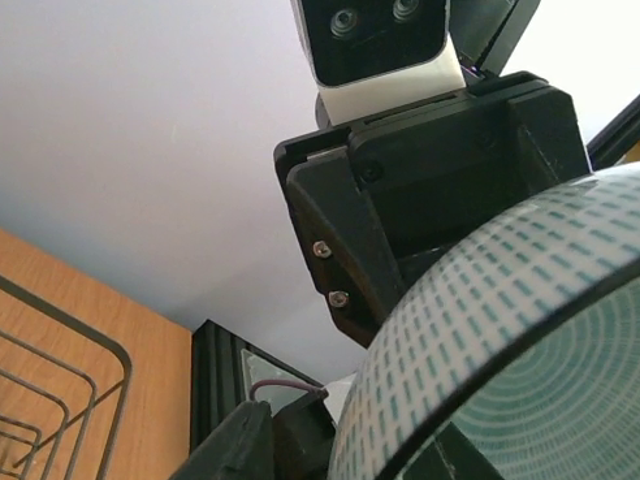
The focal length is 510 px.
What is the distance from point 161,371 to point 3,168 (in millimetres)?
313

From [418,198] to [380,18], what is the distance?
5.8cm

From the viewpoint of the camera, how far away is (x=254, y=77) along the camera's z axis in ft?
2.08

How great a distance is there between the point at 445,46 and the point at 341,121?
0.141ft

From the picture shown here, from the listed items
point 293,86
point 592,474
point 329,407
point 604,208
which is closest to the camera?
point 604,208

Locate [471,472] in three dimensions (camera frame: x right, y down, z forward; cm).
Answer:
(2.0, 3.0, 6.4)

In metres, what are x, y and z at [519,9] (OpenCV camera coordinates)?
(0.095, -0.110, 0.240)

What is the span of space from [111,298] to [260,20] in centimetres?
39.5

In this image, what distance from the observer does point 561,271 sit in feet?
0.19

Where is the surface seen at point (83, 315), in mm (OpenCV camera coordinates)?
(-275, 88, 596)

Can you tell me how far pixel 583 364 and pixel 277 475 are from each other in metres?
0.42

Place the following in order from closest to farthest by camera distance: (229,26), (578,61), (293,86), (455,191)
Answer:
(455,191) < (229,26) < (293,86) < (578,61)

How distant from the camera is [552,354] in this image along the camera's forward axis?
128 millimetres

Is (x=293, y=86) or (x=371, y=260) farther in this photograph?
(x=293, y=86)

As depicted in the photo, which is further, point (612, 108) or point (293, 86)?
point (612, 108)

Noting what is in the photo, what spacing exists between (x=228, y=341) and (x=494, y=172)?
25.77 inches

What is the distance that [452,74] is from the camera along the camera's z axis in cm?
17.6

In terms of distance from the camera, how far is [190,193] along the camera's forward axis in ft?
2.25

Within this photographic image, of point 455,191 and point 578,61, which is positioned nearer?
point 455,191

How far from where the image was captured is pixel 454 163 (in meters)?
0.17

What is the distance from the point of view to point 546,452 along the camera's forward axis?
0.13 meters

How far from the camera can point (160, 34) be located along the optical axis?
594mm

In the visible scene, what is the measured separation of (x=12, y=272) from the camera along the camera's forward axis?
566 mm
